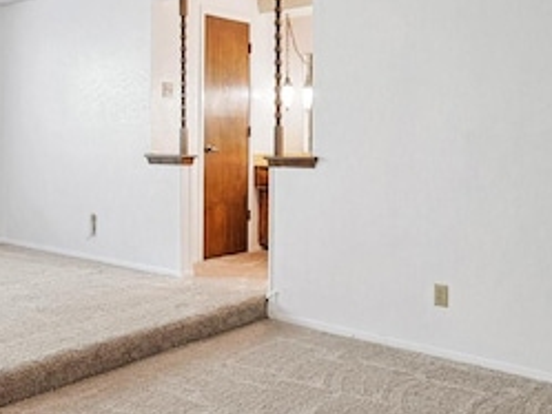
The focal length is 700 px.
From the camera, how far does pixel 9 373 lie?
9.54 ft

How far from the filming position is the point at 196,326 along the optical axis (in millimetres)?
3922

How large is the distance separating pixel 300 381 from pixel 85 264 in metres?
2.50

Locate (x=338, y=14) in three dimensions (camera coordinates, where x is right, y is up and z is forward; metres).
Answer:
(0.34, 1.11, 4.04)

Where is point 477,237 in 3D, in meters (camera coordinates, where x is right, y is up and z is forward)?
(0.96, -0.14, 3.70)

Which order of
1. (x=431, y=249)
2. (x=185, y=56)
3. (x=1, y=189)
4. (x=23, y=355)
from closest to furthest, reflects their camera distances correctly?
(x=23, y=355) < (x=431, y=249) < (x=185, y=56) < (x=1, y=189)

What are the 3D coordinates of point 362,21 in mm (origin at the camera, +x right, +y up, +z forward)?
(460, 1046, 3964)

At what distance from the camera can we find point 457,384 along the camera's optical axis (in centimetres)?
348

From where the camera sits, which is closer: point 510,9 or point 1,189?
point 510,9

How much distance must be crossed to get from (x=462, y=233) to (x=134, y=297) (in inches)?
75.8

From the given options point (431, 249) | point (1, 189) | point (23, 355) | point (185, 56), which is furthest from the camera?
point (1, 189)

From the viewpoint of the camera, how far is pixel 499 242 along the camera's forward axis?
364cm

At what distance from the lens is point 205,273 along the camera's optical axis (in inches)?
204

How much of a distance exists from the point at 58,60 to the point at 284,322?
2.94 meters

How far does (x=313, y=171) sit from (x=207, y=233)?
1.80 metres

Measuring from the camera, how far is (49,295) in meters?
4.26

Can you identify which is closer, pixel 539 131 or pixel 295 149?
pixel 539 131

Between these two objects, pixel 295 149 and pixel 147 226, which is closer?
pixel 147 226

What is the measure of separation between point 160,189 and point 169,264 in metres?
0.55

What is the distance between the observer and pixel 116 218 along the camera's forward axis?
5.36 m

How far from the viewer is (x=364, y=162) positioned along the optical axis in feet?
13.2

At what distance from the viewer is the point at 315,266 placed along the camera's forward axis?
4271 mm

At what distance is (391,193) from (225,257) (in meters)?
2.29
